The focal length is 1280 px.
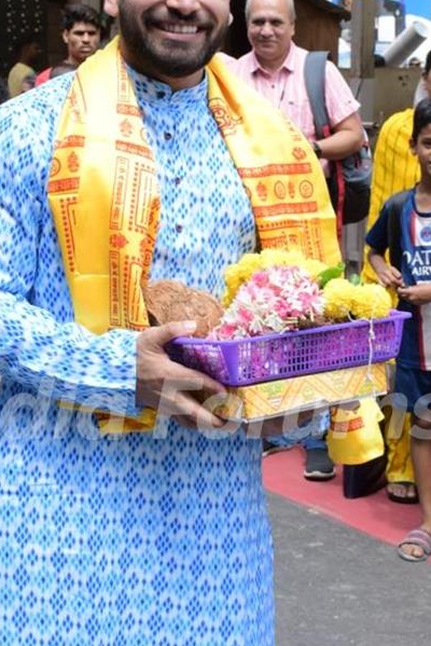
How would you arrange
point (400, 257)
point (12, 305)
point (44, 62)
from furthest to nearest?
point (44, 62) → point (400, 257) → point (12, 305)

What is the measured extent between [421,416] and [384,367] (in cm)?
291

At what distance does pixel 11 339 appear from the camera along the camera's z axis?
1.82 meters

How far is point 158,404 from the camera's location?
5.87ft

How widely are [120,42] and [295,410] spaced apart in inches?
25.8

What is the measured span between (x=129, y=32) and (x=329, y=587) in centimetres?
284

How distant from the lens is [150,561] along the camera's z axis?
1963 mm

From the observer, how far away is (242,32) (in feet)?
32.7

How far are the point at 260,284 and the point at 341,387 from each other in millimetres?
210

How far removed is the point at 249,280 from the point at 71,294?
0.27m

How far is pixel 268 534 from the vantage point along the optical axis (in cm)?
222

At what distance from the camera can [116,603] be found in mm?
1953

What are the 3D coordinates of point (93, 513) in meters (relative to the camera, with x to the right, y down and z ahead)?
(-0.18, 0.29, 1.94)

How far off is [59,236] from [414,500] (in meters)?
3.64

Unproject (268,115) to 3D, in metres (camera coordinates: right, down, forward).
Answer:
(0.09, -0.35, 2.15)

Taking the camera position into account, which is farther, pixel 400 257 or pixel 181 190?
pixel 400 257

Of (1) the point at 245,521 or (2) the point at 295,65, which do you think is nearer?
(1) the point at 245,521

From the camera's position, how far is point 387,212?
4820 mm

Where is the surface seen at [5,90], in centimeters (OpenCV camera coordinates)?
(-125, -139, 753)

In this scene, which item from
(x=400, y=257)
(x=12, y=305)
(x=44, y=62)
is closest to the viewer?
(x=12, y=305)

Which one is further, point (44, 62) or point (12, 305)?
point (44, 62)

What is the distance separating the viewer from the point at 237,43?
10074 mm

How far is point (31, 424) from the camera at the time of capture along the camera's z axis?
195 centimetres
